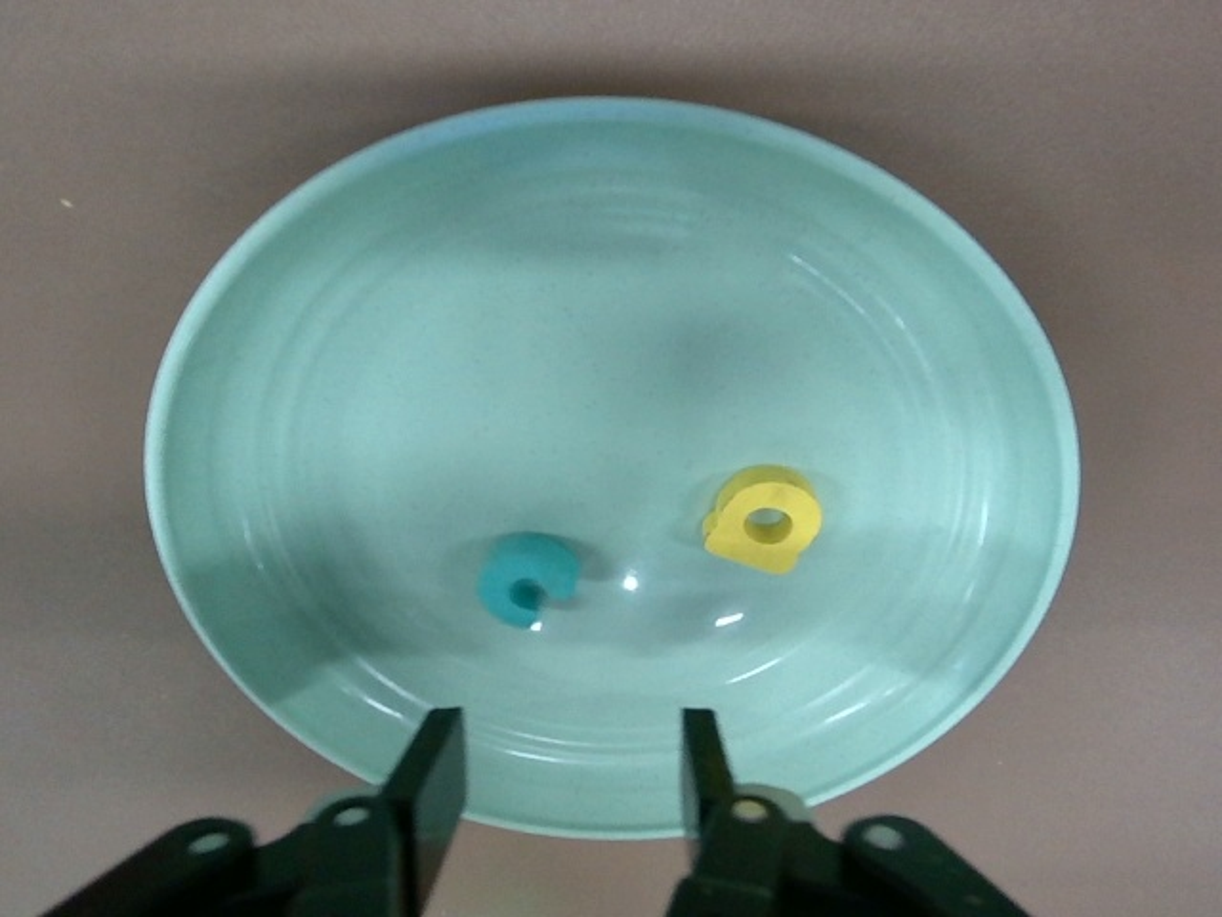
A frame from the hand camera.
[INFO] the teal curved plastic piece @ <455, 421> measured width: 187 mm
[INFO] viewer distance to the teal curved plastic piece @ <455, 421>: 169 mm
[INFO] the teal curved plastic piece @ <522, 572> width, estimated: 23 mm
